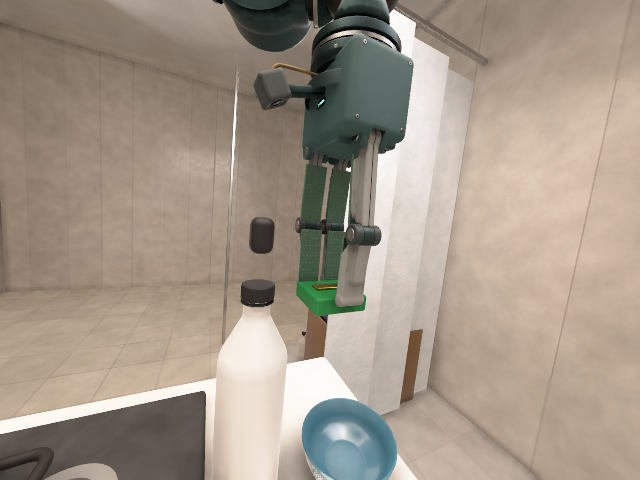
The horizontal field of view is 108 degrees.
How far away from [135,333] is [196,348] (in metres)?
0.60

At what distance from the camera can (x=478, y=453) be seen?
1198 mm

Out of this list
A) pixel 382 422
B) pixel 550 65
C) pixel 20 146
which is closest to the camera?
pixel 382 422

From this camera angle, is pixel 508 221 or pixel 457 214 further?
pixel 457 214

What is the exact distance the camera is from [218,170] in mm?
3235

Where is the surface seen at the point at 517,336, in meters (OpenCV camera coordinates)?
(1.011, 0.494, 1.197)

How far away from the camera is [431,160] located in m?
1.23

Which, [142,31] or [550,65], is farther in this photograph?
[142,31]

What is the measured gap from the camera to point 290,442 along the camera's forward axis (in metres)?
0.30

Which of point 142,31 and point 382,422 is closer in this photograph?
point 382,422

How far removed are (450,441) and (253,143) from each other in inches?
144.01

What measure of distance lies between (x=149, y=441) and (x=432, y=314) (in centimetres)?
154.7

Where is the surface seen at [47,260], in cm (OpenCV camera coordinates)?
(-306.9, 23.1, 263.4)

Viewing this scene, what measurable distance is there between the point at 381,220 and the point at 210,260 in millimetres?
2966

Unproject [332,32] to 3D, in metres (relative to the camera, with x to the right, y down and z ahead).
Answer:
(0.011, -0.182, 0.205)

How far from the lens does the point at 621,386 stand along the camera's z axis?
0.89 metres

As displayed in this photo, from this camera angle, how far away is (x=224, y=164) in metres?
3.26

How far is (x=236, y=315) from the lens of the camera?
249.3 centimetres

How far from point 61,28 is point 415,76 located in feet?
11.24

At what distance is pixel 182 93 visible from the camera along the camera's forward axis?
9.656 ft

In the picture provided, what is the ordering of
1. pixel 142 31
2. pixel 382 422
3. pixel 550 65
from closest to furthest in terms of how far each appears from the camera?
pixel 382 422 → pixel 550 65 → pixel 142 31

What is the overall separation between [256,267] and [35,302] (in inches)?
90.11

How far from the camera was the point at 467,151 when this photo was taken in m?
1.47
